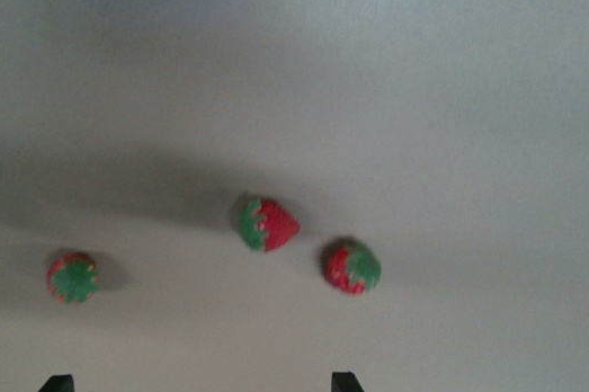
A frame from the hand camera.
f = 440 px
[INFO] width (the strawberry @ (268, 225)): 0.032 m
